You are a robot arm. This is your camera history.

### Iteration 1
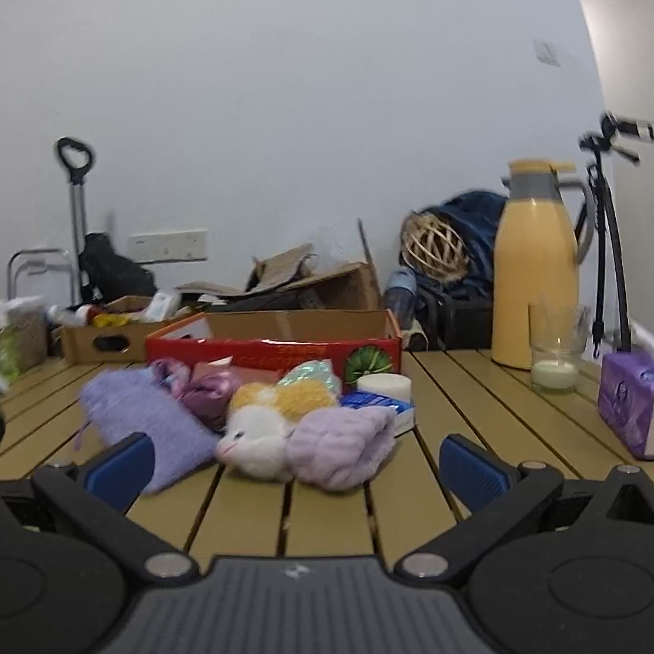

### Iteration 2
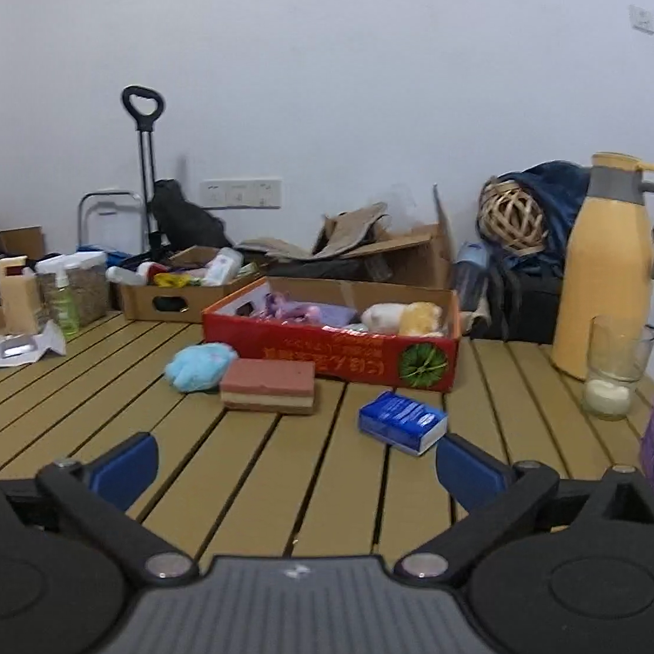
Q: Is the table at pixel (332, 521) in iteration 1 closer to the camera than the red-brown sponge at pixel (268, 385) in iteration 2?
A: Yes
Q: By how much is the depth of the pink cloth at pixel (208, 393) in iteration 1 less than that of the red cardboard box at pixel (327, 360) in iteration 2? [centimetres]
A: 12.2 centimetres
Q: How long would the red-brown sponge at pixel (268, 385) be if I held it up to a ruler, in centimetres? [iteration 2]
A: 10.2 centimetres
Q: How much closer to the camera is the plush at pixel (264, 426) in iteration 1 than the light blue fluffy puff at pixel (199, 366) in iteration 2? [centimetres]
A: 16.0 centimetres
